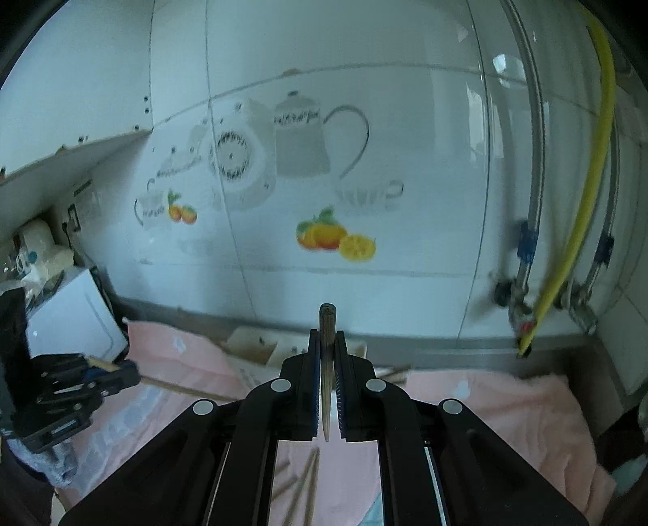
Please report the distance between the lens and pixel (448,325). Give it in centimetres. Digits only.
32.8

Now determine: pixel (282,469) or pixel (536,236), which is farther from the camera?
pixel (282,469)

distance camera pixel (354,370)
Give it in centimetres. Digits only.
9.2

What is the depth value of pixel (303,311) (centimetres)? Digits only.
38.0

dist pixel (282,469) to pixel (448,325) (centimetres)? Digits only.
32.9

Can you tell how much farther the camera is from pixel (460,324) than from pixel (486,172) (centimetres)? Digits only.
10.7

